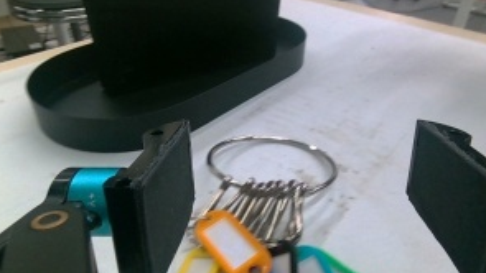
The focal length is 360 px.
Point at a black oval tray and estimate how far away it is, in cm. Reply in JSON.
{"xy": [86, 120], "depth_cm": 24.4}
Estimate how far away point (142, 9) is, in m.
0.298
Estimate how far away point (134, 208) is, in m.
0.073
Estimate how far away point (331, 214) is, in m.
0.221
